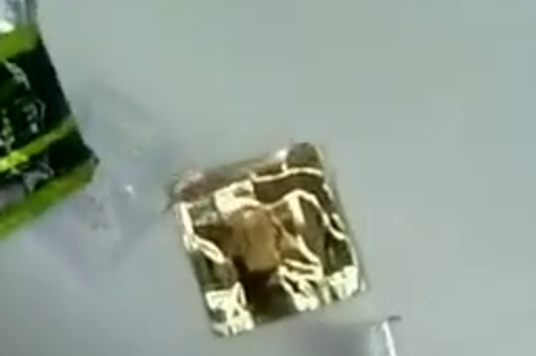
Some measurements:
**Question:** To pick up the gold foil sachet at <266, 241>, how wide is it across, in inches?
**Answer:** 2.4 in.

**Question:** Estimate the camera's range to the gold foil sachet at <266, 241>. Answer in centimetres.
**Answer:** 17.1 cm.

